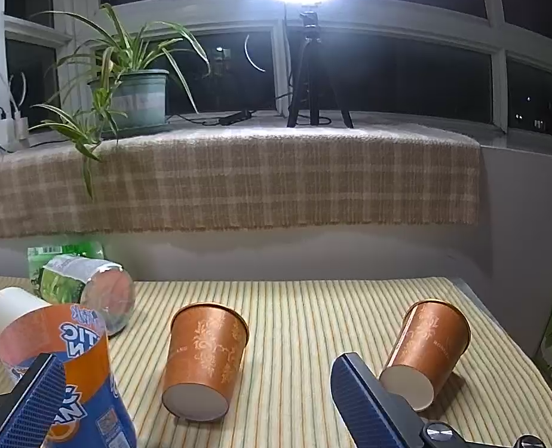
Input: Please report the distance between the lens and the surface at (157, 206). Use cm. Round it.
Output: 51 cm
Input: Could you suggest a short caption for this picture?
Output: Robot's view of a striped tabletop at night
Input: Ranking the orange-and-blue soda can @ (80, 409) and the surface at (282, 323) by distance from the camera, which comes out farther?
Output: the surface at (282, 323)
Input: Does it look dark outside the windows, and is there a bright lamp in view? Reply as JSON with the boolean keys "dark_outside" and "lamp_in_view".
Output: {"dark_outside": true, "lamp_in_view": true}
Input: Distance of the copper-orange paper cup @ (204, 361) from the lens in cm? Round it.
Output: 26 cm
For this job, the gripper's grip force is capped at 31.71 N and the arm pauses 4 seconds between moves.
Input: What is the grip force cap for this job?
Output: 31.71 N
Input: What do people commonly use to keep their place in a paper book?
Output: A bookmark
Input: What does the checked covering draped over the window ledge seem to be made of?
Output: It seems to be made of woven fabric.
